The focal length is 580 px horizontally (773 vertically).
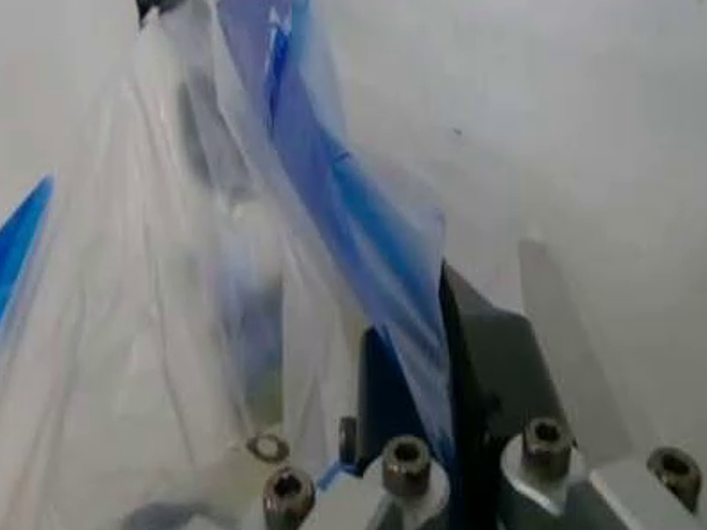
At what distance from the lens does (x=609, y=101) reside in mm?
326

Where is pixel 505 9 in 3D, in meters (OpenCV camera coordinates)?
(0.087, -0.109, 0.333)

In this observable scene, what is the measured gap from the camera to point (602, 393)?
14.48 inches

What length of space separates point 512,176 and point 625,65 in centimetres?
7.7

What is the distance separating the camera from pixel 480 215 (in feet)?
1.199

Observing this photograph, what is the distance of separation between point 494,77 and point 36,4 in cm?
34.1

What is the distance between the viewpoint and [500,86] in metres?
0.345

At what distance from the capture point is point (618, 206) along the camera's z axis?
339 mm

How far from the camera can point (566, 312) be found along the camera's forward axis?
0.363 m

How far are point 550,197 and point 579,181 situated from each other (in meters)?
0.018

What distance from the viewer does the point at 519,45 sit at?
1.099ft

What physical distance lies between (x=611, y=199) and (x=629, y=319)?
60 millimetres

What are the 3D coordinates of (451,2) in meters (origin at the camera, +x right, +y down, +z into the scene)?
(0.058, -0.115, 0.342)

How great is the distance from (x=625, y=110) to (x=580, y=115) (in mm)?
24

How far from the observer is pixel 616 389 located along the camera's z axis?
1.200 feet

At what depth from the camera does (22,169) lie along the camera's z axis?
1.620 feet

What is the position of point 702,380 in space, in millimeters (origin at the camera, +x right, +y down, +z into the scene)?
(216, 53, 348)

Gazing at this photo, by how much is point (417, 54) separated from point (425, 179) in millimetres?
57
